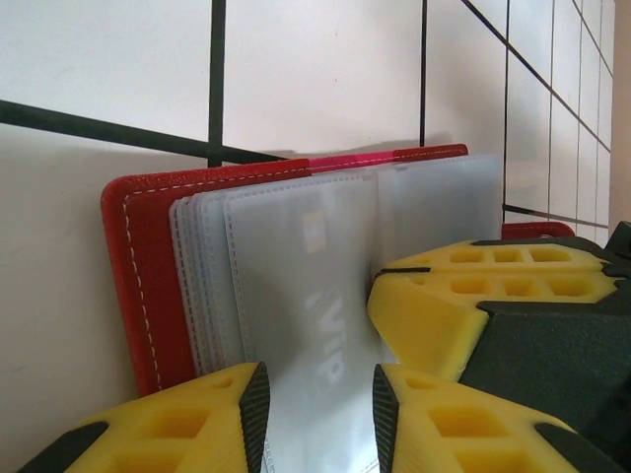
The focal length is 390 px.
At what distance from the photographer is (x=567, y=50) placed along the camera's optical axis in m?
0.341

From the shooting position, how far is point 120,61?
0.262 ft

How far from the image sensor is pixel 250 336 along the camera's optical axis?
9.6 centimetres

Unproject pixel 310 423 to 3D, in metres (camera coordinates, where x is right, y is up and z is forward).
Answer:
(-0.001, -0.053, 0.113)

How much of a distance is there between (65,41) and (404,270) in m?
0.103

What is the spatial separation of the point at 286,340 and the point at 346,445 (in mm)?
49

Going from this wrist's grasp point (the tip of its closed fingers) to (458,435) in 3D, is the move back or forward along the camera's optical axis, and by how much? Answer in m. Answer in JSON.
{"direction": "back", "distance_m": 0.023}

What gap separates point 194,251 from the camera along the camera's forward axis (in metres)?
0.084

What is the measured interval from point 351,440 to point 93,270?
96 millimetres

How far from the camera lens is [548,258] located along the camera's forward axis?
0.120m

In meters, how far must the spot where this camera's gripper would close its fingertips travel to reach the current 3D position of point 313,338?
0.018

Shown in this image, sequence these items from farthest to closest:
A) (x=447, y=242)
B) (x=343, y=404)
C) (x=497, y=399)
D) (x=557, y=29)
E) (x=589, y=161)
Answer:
(x=589, y=161) → (x=557, y=29) → (x=447, y=242) → (x=343, y=404) → (x=497, y=399)

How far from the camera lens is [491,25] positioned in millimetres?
219

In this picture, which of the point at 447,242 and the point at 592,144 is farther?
the point at 592,144

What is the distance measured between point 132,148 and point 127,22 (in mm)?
26

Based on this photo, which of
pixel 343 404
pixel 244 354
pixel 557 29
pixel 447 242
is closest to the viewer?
pixel 244 354

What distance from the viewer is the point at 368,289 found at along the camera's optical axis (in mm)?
129

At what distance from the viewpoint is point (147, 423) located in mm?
66

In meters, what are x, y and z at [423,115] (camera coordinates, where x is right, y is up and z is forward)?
(0.047, 0.053, 0.167)

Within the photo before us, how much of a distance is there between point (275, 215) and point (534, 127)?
0.259 meters

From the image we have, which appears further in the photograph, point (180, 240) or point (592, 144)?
point (592, 144)

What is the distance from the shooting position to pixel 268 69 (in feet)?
0.352

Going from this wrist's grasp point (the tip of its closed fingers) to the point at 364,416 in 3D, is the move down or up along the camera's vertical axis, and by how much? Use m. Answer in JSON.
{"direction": "down", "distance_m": 0.025}

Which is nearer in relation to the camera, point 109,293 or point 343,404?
point 109,293

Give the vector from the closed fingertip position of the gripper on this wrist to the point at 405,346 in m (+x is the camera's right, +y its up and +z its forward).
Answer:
(0.026, 0.003, 0.020)

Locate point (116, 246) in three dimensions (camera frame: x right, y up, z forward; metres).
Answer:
(-0.038, -0.002, 0.074)
